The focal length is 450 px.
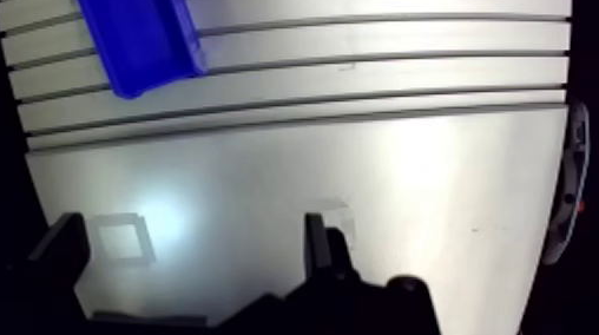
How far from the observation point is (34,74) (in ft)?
1.733

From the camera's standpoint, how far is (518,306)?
74.4cm

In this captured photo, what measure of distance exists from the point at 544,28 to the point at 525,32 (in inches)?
1.30

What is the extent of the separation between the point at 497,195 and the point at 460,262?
5.02 inches

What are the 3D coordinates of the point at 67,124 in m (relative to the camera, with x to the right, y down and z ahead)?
(-0.318, -0.060, 0.562)

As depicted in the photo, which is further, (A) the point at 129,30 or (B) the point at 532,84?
(B) the point at 532,84

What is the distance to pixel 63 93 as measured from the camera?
1.801 feet

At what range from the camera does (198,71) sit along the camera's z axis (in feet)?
1.606

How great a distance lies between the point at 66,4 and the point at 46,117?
0.533 ft

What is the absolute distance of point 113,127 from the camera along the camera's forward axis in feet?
1.871

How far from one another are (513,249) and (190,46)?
58.3 cm

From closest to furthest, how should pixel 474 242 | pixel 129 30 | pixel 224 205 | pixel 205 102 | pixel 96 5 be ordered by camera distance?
pixel 96 5 → pixel 129 30 → pixel 205 102 → pixel 224 205 → pixel 474 242

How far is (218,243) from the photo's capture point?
2.100ft

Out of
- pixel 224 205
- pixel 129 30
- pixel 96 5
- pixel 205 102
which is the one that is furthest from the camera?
pixel 224 205

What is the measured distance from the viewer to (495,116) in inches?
22.96

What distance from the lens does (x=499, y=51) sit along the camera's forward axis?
55.9 centimetres

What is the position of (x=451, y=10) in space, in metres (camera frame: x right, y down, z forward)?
(0.194, -0.199, 0.528)

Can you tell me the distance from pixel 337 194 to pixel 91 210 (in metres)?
0.355

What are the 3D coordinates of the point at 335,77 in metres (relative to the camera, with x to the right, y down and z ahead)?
(0.046, -0.113, 0.561)

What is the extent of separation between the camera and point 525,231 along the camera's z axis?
66.8 centimetres

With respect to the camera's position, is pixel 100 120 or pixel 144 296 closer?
pixel 100 120

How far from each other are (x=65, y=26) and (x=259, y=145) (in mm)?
302

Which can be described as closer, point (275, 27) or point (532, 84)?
point (275, 27)
